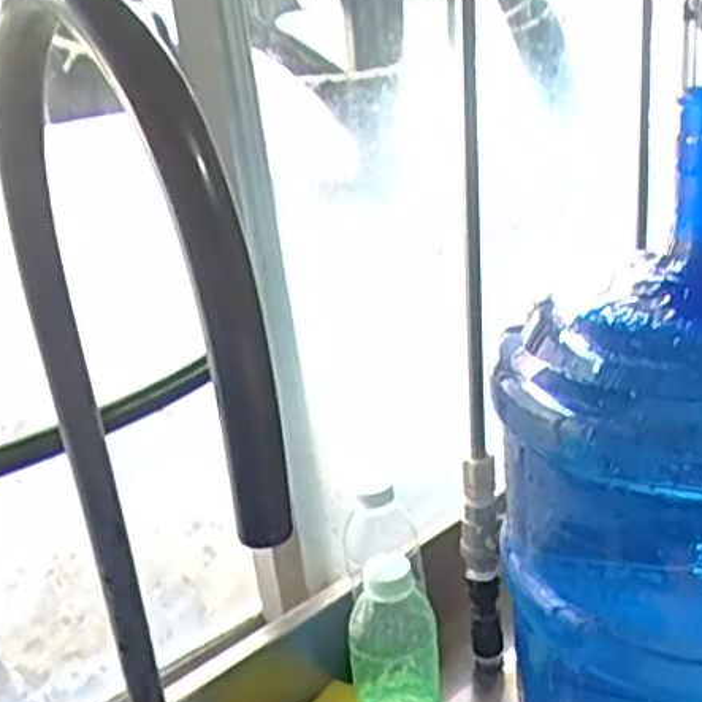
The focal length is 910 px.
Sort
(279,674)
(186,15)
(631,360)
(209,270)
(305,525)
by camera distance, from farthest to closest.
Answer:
(305,525)
(279,674)
(186,15)
(631,360)
(209,270)

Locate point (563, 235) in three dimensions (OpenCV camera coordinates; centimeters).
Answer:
(21.6, -11.7, 92.6)

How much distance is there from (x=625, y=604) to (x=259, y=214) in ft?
1.35

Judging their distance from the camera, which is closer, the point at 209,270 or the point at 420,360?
the point at 209,270

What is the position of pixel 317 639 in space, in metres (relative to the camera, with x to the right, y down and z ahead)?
(-0.027, 0.236, 0.736)

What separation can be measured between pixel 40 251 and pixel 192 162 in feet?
0.57

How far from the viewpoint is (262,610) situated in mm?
837

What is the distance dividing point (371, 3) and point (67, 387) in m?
1.55

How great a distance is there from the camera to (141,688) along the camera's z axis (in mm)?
529

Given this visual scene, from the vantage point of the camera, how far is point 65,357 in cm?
45.5

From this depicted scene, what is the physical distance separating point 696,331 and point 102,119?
0.48m

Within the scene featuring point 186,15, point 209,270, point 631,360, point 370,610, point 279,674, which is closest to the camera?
point 209,270

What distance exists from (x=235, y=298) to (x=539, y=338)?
25.6 centimetres

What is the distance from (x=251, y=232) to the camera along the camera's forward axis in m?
0.74

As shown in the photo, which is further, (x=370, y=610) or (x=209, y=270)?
(x=370, y=610)

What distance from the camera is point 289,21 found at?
275.3cm

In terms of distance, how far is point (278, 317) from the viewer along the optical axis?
781mm

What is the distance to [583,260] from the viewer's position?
3.007 feet

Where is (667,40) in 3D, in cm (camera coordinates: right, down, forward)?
(40.0, -39.1, 115.6)

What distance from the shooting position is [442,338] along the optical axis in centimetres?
84.5

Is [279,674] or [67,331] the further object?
[279,674]

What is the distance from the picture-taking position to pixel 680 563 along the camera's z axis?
1.641ft

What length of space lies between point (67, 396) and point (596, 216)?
574mm
